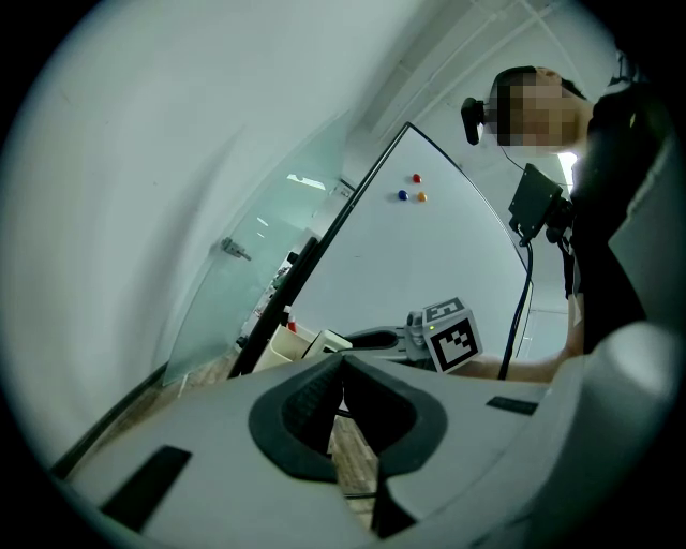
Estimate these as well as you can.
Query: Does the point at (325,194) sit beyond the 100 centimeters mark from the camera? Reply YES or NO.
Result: YES
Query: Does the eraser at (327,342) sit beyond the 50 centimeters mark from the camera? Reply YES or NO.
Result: NO
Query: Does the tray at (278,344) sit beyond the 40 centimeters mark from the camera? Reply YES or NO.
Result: NO
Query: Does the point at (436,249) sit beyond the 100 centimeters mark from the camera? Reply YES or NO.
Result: NO
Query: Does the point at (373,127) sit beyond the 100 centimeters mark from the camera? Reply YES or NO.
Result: YES
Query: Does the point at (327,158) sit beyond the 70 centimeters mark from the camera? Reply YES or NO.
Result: YES
